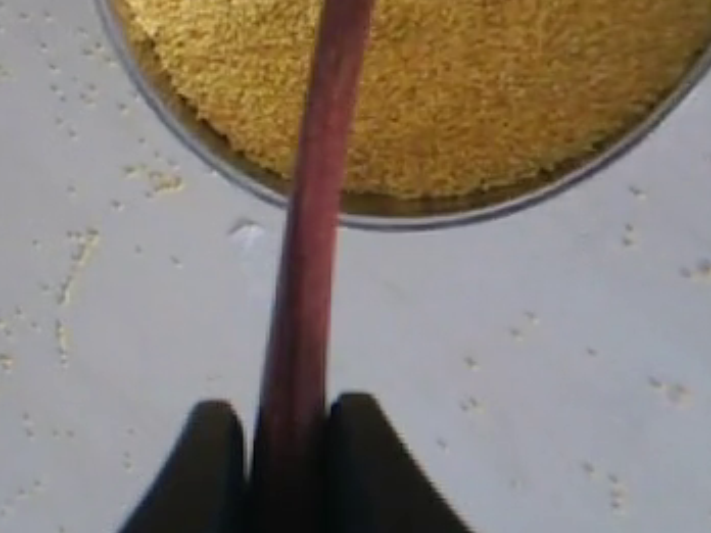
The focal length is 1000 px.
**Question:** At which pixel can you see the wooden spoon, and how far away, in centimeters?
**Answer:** (334, 105), 11.0 centimetres

